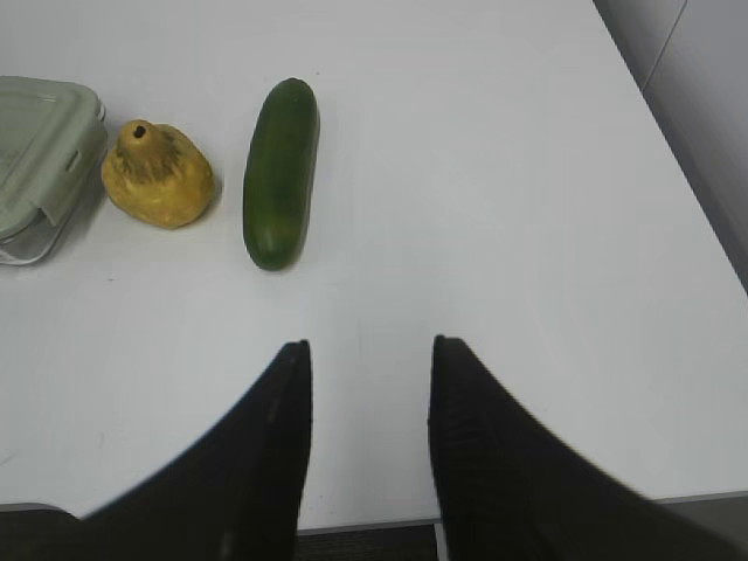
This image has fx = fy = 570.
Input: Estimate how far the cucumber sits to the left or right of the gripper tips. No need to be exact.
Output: 0.06 m to the left
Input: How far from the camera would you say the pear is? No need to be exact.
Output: 0.37 m
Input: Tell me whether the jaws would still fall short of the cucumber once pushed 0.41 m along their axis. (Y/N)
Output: N
